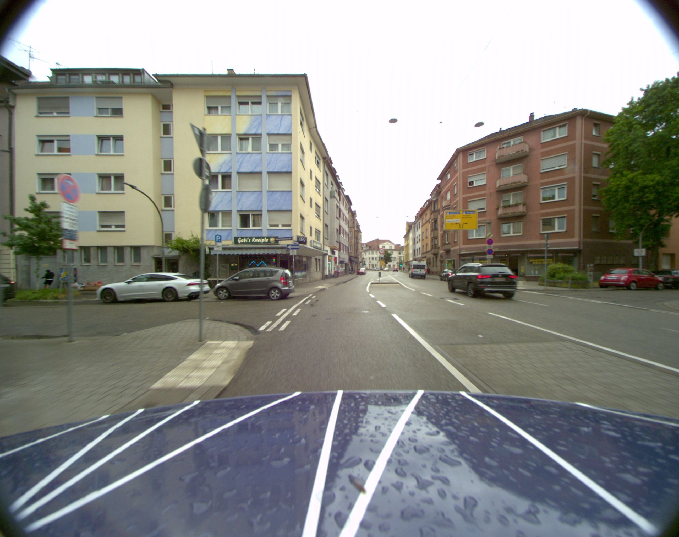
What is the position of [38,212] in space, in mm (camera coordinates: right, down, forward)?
(-30719, -5962, 24238)

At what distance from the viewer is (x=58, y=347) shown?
17.6ft

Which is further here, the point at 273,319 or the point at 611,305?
the point at 611,305

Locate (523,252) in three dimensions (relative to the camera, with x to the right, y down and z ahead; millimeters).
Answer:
(20211, -2031, 26436)

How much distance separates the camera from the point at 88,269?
17.4 m

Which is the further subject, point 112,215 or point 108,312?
point 112,215

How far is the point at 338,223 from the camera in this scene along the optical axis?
33989 millimetres

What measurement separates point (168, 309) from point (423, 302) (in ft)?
38.4

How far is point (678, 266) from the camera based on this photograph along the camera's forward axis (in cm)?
2803

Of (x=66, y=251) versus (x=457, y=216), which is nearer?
(x=66, y=251)

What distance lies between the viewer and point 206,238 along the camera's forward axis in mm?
17162

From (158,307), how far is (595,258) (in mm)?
36753

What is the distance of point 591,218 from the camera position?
78.6 feet

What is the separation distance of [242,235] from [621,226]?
106ft

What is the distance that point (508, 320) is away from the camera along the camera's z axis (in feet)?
26.6

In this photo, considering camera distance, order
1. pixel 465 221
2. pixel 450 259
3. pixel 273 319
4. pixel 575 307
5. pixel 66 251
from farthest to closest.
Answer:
1. pixel 450 259
2. pixel 465 221
3. pixel 575 307
4. pixel 273 319
5. pixel 66 251

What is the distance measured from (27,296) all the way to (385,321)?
15.4 m

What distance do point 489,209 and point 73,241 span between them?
33797mm

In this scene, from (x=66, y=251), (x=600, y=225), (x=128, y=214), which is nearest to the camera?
(x=66, y=251)

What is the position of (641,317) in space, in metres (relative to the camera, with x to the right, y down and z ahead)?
(10.81, 1.66, 8.58)

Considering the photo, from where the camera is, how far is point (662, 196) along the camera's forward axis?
738 inches

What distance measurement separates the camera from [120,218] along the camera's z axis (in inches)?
686

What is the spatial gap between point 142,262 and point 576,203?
127 ft
